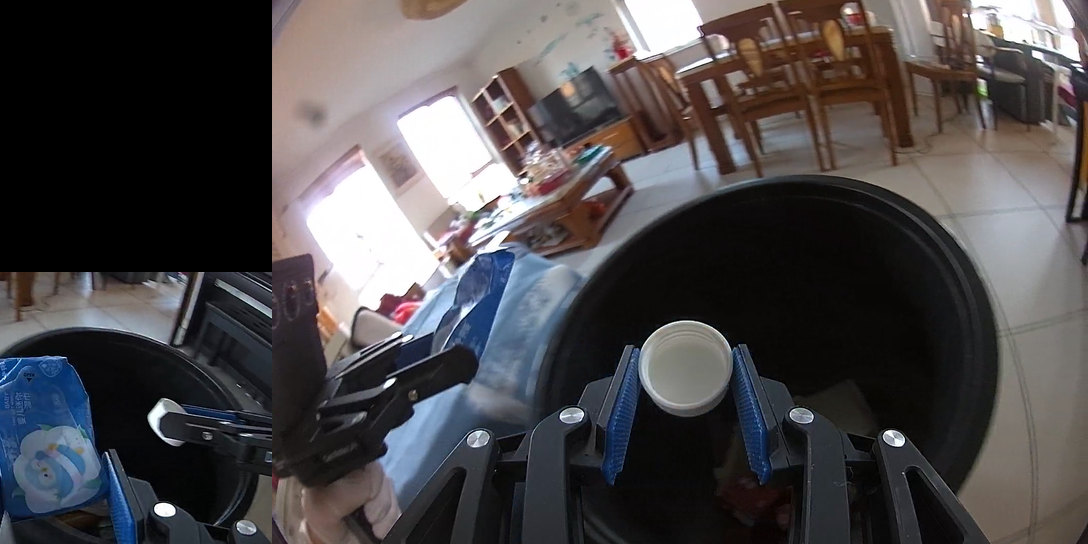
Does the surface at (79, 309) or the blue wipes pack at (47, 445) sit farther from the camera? the surface at (79, 309)
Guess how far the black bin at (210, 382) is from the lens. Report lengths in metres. 0.36 metres
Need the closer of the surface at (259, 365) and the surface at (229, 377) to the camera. the surface at (259, 365)
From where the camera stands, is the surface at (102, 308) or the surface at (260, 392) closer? the surface at (260, 392)
